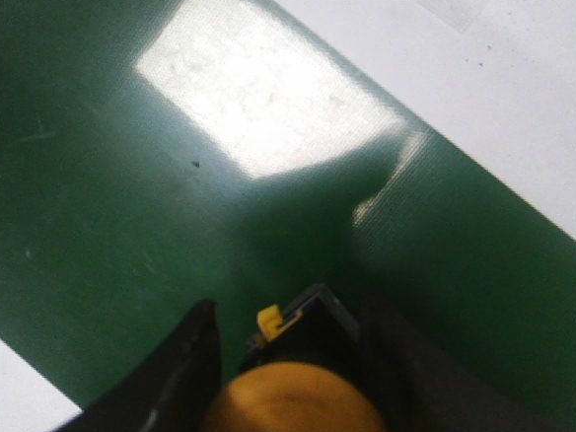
What's the camera depth reading for the spot at column 295, row 6? (Unit: inches) Format: JSON
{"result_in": 8.7}
What's the camera depth reading for the spot at column 480, row 16? (Unit: inches) Format: JSON
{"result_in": 8.8}
What's the camera depth reading for the spot at column 525, row 108? (Unit: inches) Format: JSON
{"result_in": 8.8}
What's the camera depth reading for the spot at column 256, row 35? (Unit: inches) Format: JSON
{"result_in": 6.4}
What's the camera depth reading for the spot at column 164, row 376? (Unit: inches) Format: JSON
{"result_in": 3.2}
What's the camera depth reading for the spot at column 502, row 246? (Unit: inches) Format: JSON
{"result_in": 6.2}
Can you tell how far the spot at column 42, row 403 is from the camera? (Unit: inches) Format: JSON
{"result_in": 9.7}
